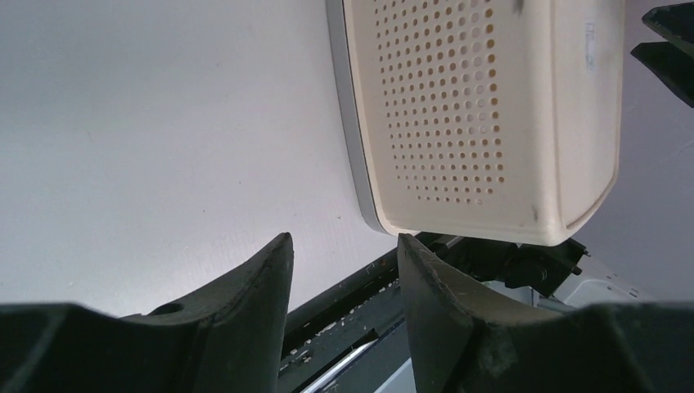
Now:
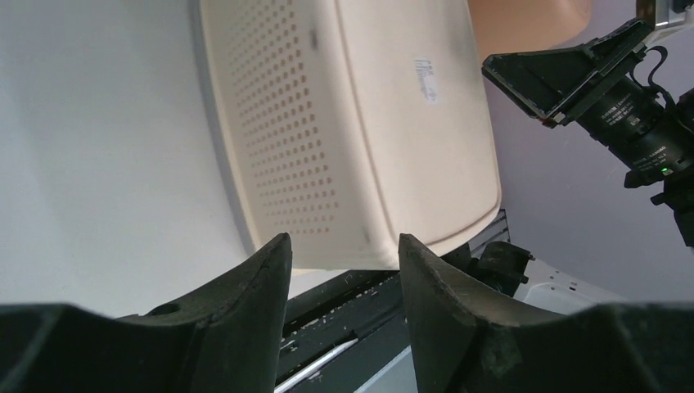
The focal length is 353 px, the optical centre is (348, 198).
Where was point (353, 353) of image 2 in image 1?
[372, 355]
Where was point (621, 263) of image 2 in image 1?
[668, 251]
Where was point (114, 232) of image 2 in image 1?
[66, 243]
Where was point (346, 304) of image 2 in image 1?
[367, 302]
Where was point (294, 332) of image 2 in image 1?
[308, 341]
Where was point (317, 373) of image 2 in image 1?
[333, 383]
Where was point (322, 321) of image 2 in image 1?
[340, 324]
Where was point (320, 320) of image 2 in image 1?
[338, 323]
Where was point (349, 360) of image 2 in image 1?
[367, 363]
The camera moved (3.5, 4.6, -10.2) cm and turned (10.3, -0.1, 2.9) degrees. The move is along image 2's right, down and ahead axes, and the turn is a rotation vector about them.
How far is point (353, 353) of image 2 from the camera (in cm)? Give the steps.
Match in image 1: (372, 355)
Lens distortion: small
Without the rotation = (372, 355) rotated by (-10.3, 0.1, -2.9) degrees = (386, 437)
Disparity in y = 437 - 353 = 84 px
Pixels from centre = 437 - 198 = 239 px
Depth = (focal length * move down - pixels from centre * move ahead) / disparity = (353 * 4.6 - 239 * (-10.2)) / 84 = (1623.8 - (-2437.8)) / 84 = 4061.6 / 84 = 48.4 cm
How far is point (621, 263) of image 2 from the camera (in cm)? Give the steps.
Match in image 1: (668, 251)
Lens distortion: small
Without the rotation = (668, 251) rotated by (-10.3, 0.1, -2.9) degrees = (686, 301)
Disparity in x = 686 - 621 = 65 px
Pixels from centre = 686 - 348 = 338 px
Depth = (focal length * move right - pixels from centre * move ahead) / disparity = (353 * 3.5 - 338 * (-10.2)) / 65 = (1235.5 - (-3447.6)) / 65 = 4683.1 / 65 = 72.0 cm
